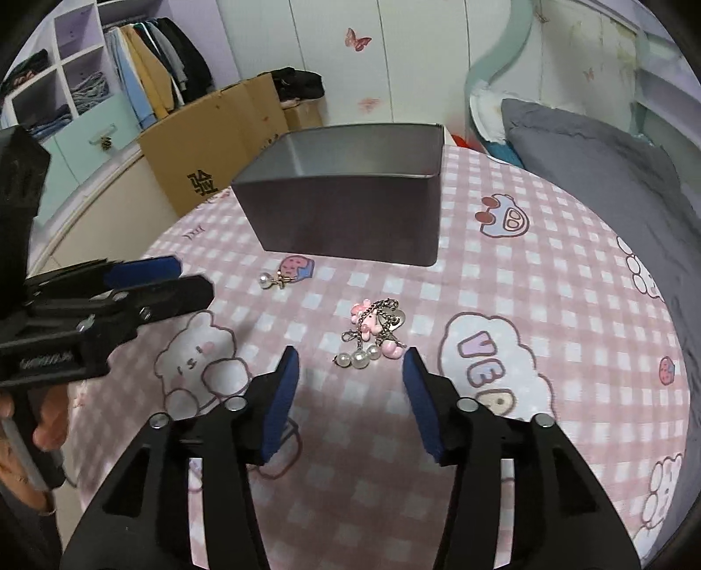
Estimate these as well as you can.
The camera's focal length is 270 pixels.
**Question:** Is point column 231, row 401 less than 6 centimetres from the camera? Reply YES or NO.
**Answer:** NO.

**Question:** is point column 532, row 127 behind point column 215, row 214 depth-wise
Reply YES or NO.
**Answer:** YES.

**Question:** Tell me the distance from the viewpoint to point column 580, row 268. Report lengths in centimeters. Answer in a sentence.
**Answer:** The distance from the camera to point column 580, row 268 comes out to 14.9 centimetres.

**Question:** How long would a straight line from point column 215, row 214 to point column 415, row 356 be? Report lengths in centimeters. Answer in a sentence.
**Answer:** The distance from point column 215, row 214 to point column 415, row 356 is 27.4 centimetres.

**Question:** From this vantage point, how far off is point column 136, row 331? Report lengths in centimeters. Tell me briefly.
**Answer:** Point column 136, row 331 sits 8.8 centimetres from the camera.

**Question:** Tell me the distance between the camera and point column 415, row 356. Report lengths in centimeters. Answer in a sentence.
**Answer:** The z-distance from the camera to point column 415, row 356 is 11.0 centimetres.

**Question:** Say whether point column 248, row 200 is located less than 10 centimetres from the camera that shot this. Reply YES or NO.
**Answer:** NO.

